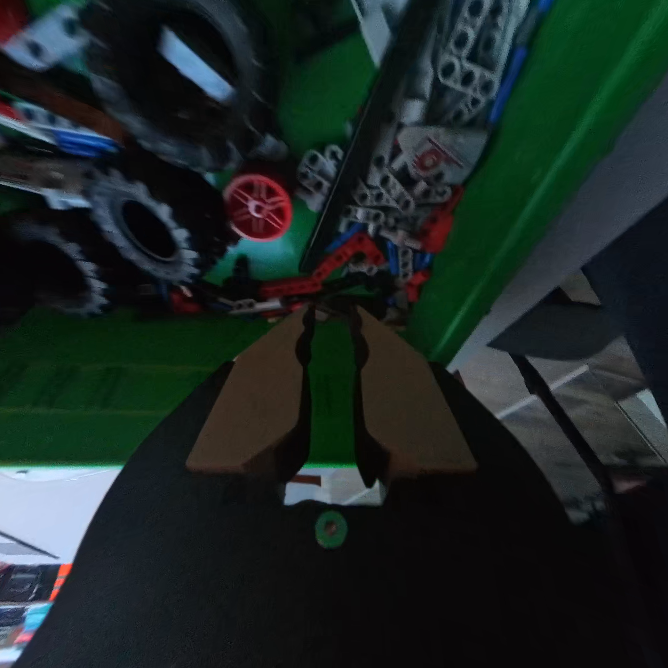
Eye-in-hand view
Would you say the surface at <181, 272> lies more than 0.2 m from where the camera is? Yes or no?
no
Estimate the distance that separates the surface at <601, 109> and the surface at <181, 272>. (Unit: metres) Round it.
About 0.16 m.
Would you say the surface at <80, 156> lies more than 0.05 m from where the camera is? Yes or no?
yes
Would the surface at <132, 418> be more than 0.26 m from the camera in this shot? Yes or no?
no
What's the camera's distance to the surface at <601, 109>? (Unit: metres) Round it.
0.08 m, roughly.
